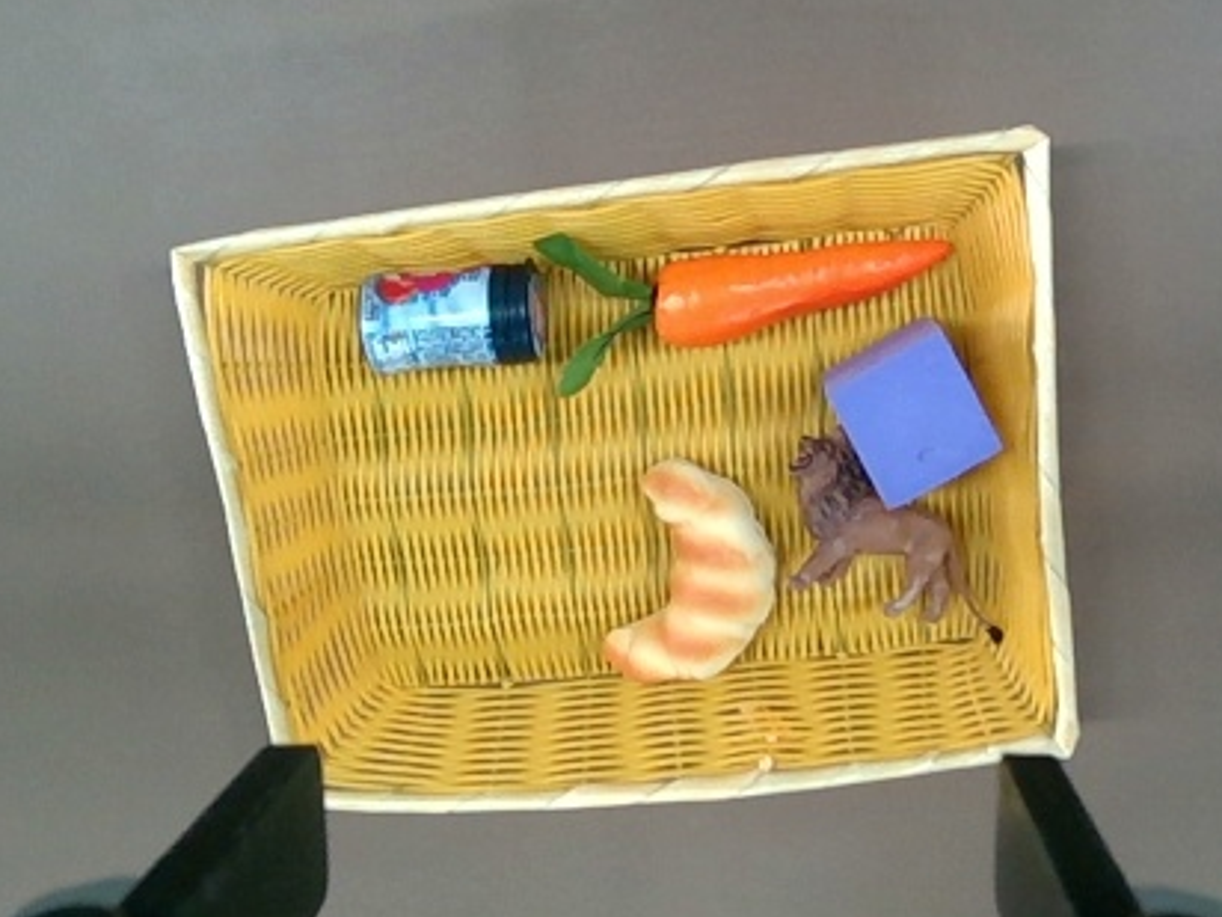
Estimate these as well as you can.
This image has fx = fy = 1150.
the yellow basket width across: 38.6 cm
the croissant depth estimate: 55.8 cm
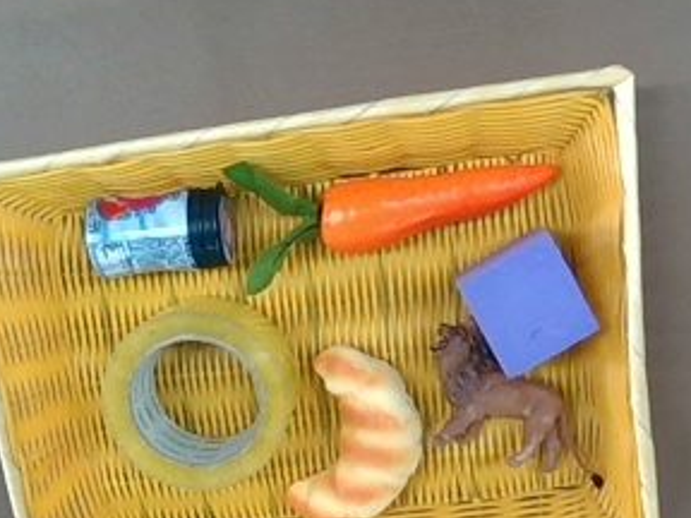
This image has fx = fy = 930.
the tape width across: 11.7 cm
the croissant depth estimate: 56.7 cm
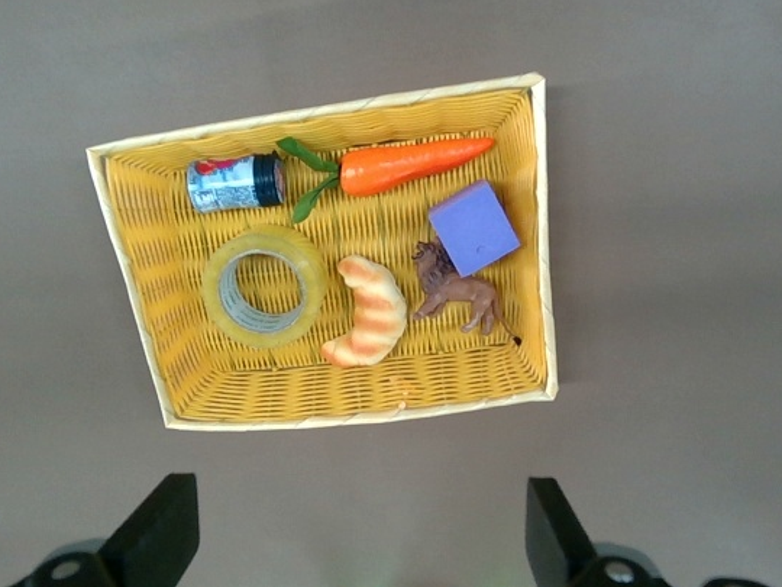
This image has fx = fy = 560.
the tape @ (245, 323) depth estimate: 54.1 cm
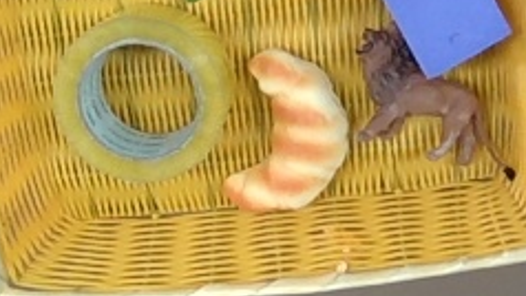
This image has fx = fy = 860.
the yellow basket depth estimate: 62.0 cm
